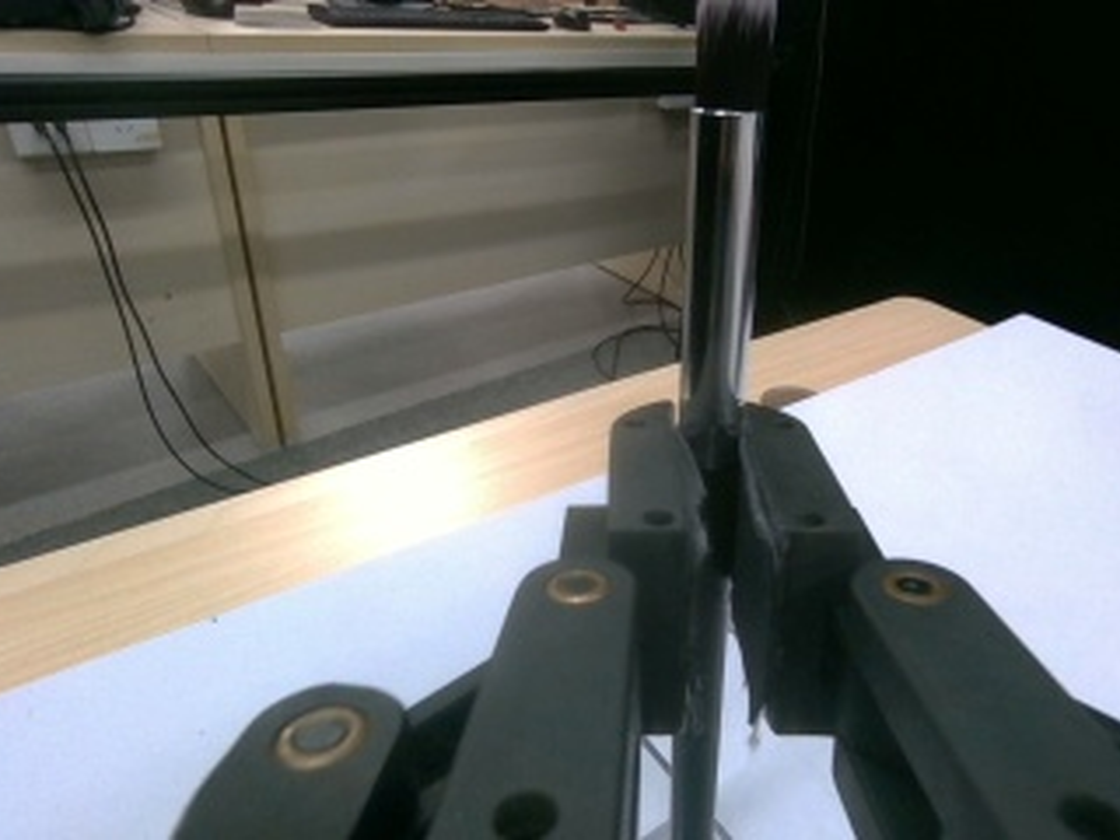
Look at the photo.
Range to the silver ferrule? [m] 0.084
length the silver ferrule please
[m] 0.042
